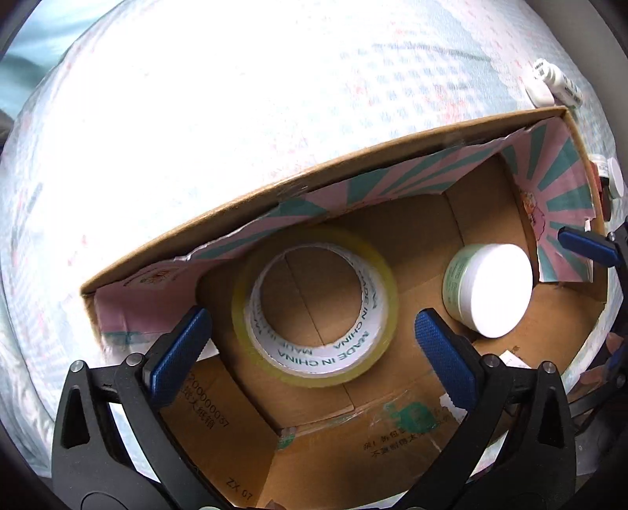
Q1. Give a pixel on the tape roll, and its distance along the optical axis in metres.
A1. (314, 302), 0.17 m

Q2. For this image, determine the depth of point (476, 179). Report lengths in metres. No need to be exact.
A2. 0.17

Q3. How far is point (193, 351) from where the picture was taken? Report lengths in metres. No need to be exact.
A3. 0.09

